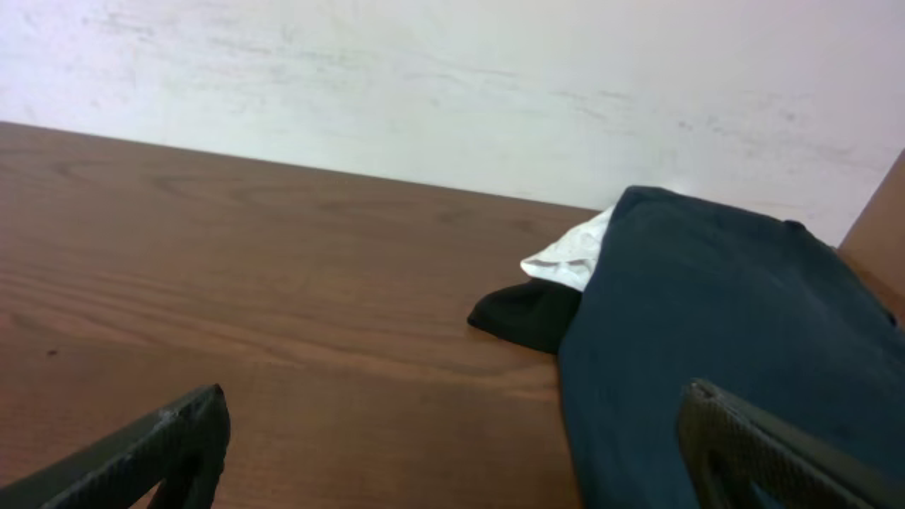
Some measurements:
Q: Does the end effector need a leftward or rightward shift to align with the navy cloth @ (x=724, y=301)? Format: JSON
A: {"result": "right"}
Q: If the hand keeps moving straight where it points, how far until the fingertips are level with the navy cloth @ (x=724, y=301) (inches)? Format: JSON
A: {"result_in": 10.4}
